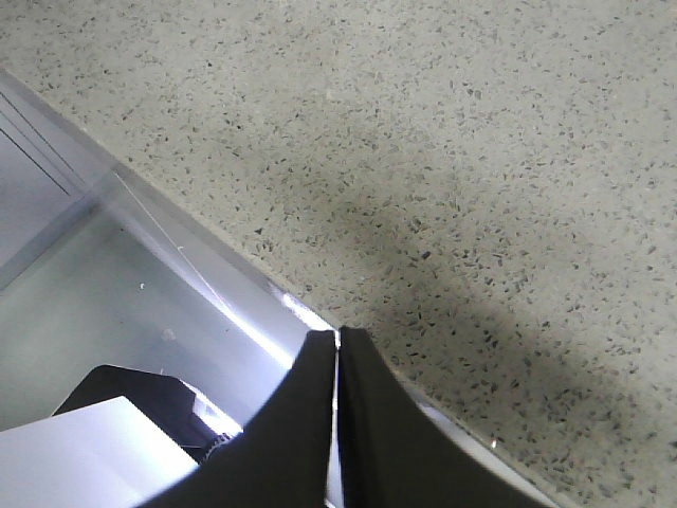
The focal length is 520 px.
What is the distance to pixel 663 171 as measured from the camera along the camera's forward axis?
0.213 m

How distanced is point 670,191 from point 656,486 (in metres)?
0.111

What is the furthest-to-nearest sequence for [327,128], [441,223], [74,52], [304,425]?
[74,52] → [327,128] → [441,223] → [304,425]

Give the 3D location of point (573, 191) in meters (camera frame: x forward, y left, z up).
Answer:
(0.210, -0.096, 0.020)

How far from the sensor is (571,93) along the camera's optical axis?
232 mm

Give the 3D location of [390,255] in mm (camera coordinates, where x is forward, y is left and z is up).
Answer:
(202, -22, -5)

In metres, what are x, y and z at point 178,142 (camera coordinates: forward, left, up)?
(0.233, 0.070, 0.044)

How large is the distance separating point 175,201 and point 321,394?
155 millimetres

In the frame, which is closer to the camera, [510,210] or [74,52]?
[510,210]

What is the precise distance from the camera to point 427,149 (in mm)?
223

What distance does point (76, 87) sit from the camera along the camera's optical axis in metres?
0.248

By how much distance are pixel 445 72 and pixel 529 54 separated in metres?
0.040

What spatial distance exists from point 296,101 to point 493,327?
5.19 inches

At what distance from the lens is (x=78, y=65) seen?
254 millimetres

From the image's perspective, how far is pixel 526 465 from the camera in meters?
0.170

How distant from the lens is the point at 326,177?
220mm

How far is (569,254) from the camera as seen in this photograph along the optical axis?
198 mm

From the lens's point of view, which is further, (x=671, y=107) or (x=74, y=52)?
(x=74, y=52)

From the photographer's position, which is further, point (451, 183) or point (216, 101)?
point (216, 101)

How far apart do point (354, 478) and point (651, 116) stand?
0.219 m

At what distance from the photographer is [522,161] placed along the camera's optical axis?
0.218 m

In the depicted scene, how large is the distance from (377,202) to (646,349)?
0.360 feet

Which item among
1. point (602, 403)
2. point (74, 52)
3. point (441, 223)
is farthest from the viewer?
point (74, 52)
